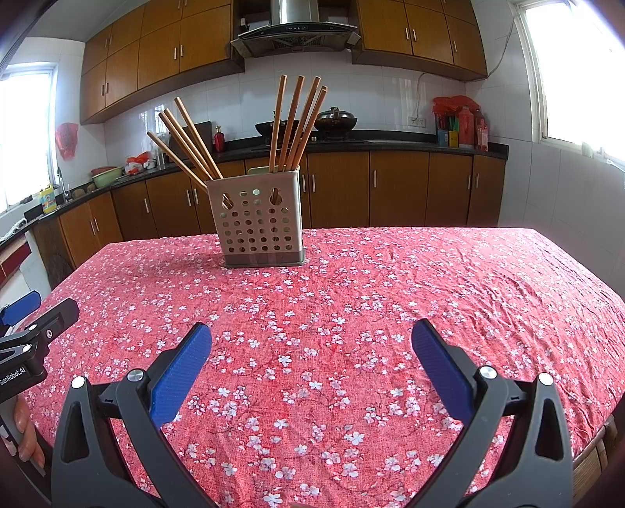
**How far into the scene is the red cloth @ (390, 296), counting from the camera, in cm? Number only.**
28.4

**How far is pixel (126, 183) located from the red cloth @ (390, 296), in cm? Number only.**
187.6

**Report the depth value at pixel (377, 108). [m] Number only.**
1.682

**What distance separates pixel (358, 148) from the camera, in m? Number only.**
1.326

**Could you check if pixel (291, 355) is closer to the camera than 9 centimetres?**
nope

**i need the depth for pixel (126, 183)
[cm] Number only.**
132.2

